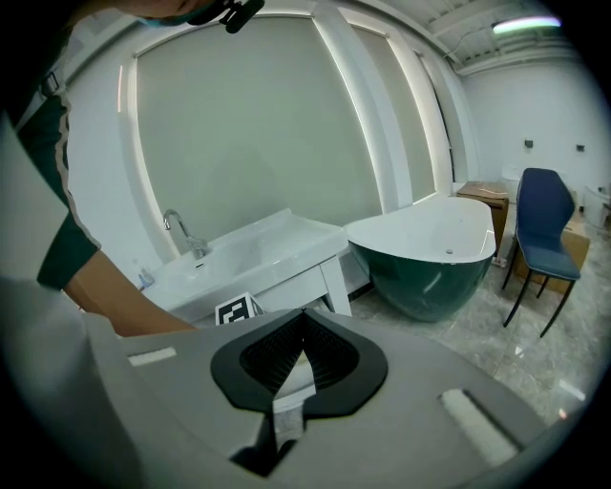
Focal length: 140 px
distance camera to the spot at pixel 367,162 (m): 1.016
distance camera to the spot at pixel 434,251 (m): 0.994
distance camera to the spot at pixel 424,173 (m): 1.251
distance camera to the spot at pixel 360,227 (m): 0.834
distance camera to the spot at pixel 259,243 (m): 0.579
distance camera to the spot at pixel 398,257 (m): 0.365
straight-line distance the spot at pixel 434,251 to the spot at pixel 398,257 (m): 1.046
